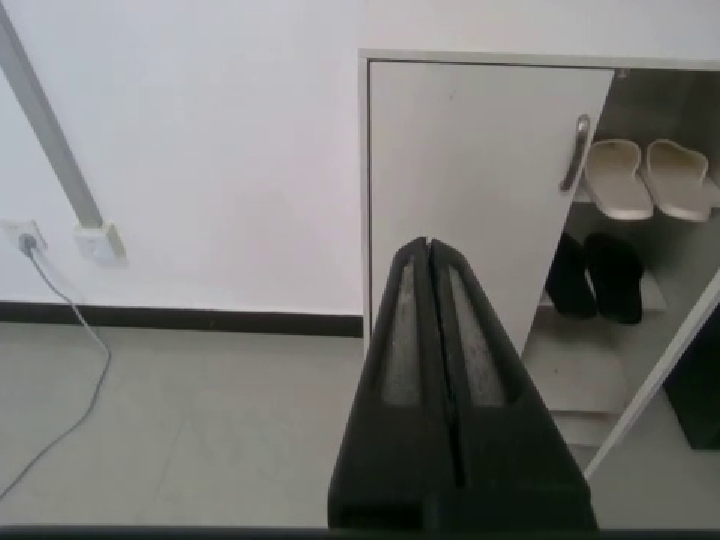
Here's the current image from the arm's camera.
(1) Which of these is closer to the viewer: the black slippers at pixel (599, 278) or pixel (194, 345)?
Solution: The black slippers at pixel (599, 278), it seems.
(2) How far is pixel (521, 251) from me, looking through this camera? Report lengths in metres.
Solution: I'd estimate 0.548 metres.
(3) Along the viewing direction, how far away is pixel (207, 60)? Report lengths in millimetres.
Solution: The camera is 677 millimetres from pixel (207, 60).
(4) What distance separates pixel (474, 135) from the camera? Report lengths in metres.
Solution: Roughly 0.454 metres from the viewpoint.
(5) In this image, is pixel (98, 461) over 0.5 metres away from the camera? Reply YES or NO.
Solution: YES
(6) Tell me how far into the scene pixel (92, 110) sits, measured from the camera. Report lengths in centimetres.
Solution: Close to 73.8 centimetres.
